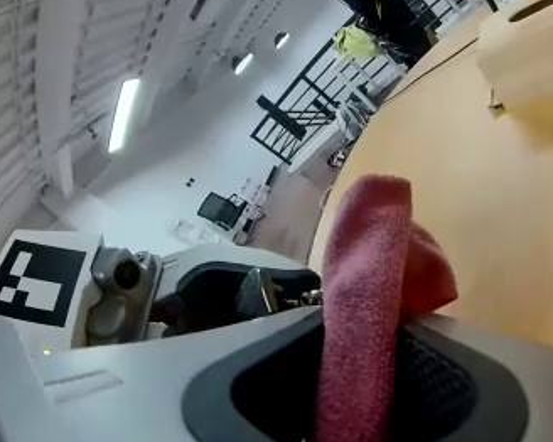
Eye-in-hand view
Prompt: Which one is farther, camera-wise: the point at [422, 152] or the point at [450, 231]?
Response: The point at [422, 152]

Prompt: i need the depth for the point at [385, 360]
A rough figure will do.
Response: 3 inches

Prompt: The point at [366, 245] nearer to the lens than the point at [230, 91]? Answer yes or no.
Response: Yes

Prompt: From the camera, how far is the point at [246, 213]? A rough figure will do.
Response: 190 inches

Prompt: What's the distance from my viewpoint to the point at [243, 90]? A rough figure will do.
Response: 201 inches

